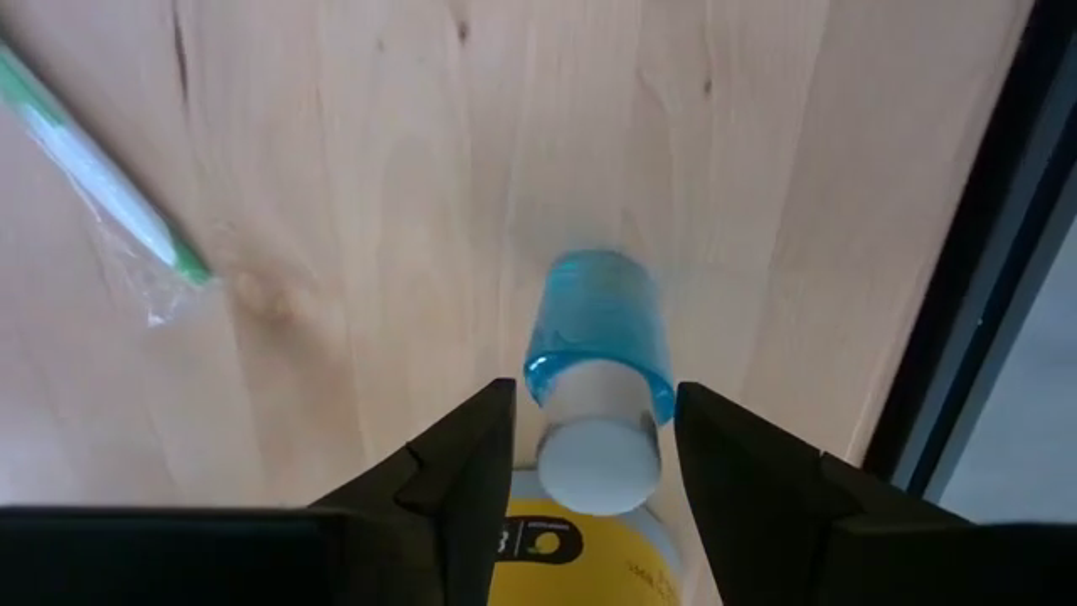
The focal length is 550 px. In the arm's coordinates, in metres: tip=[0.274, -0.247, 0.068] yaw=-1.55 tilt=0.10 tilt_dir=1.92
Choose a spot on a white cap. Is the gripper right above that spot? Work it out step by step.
White cap: pixel (599, 463)
Going straight down, the gripper lands at: (594, 403)
Offset right in the picture ≈ 0.002 m
Offset up in the picture ≈ -0.003 m
Picture right, in the arm's axes = (cos(yaw), sin(yaw)) = (cos(-1.55), sin(-1.55)) = (0.021, -1.000)
Picture up, in the arm's axes = (-sin(yaw), cos(yaw)) = (1.000, 0.021)
Move = offset right × picture right + offset up × picture up = 0.002 × (0.021, -1.000) + (-0.003) × (1.000, 0.021) = (-0.003, -0.002) m
New position = tip + move = (0.274, -0.247) + (-0.003, -0.002) = (0.271, -0.249) m
Distance to move = √((-0.003)² + (-0.002)²) = 0.004 m
Lined up (within 0.02 m)? 0.004 < 0.02, so yes
